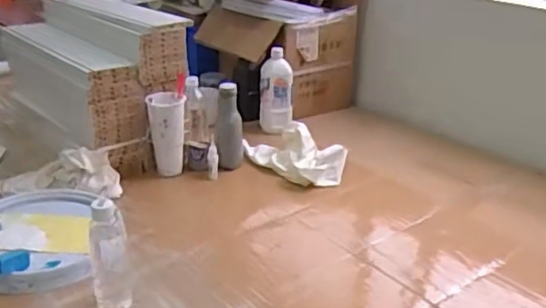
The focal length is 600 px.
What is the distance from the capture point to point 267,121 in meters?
1.658

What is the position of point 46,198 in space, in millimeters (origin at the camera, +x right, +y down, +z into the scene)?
(-467, 92, 1227)

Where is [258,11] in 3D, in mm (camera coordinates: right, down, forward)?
(-41, -397, 1708)

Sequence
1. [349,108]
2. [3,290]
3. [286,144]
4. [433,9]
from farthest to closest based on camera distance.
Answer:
1. [349,108]
2. [433,9]
3. [286,144]
4. [3,290]

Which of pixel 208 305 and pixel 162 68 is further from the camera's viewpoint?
pixel 162 68

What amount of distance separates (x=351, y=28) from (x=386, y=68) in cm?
15.6

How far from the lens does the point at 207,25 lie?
1877 mm

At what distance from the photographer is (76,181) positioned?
50.44 inches

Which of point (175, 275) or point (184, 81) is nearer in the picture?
point (175, 275)

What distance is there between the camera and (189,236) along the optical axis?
116.3 centimetres

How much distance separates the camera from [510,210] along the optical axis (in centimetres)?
129.9

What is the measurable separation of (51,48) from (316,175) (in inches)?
33.73

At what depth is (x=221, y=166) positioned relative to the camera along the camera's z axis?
1.427m

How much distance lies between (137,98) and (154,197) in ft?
0.747

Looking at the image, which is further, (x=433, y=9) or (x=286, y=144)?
(x=433, y=9)

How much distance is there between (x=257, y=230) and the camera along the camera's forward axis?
3.934 ft

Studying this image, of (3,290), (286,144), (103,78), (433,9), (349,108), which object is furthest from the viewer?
(349,108)

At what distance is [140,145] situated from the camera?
4.588ft

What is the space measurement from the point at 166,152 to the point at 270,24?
1.705ft

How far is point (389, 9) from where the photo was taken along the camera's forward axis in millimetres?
1724

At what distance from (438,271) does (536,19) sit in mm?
785

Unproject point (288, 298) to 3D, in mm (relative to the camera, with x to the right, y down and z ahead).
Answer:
(27, 243, 1003)

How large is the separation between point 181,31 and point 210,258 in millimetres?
540
